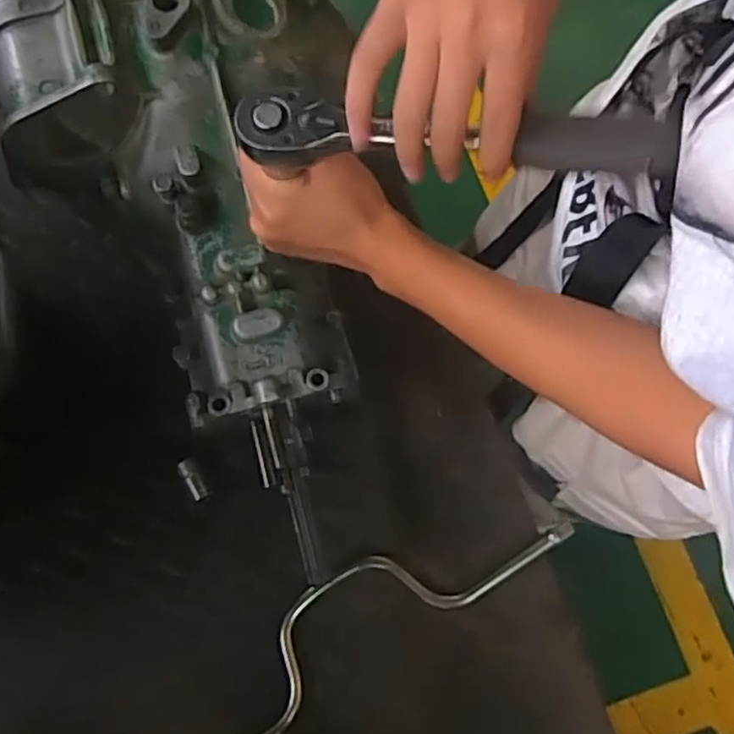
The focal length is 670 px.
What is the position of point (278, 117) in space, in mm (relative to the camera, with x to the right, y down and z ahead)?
(-47, -132, 355)

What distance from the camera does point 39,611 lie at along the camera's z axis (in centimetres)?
58.6

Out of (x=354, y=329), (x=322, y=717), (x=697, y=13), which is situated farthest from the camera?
(x=354, y=329)

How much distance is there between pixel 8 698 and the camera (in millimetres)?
559

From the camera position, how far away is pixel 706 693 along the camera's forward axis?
118.8cm

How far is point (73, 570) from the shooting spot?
597 millimetres

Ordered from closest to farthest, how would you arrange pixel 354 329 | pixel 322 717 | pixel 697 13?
pixel 697 13, pixel 322 717, pixel 354 329

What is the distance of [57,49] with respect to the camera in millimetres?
433

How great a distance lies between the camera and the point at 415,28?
304mm

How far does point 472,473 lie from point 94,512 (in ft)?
1.139

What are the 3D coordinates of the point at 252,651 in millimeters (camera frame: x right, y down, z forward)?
(-100, 249, 584)

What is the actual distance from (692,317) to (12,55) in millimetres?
440

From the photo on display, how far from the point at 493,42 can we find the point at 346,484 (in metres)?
0.399

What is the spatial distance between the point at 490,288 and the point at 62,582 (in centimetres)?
46.3

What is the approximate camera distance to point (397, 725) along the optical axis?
0.564m

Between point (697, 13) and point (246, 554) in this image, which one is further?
point (246, 554)

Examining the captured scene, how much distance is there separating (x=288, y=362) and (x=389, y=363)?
0.617 feet

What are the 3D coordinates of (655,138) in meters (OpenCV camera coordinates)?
(0.146, -0.116, 0.346)

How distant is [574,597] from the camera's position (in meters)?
1.271

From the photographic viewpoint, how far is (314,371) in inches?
18.35

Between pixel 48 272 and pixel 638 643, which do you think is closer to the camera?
pixel 48 272

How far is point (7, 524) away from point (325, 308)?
0.353 m
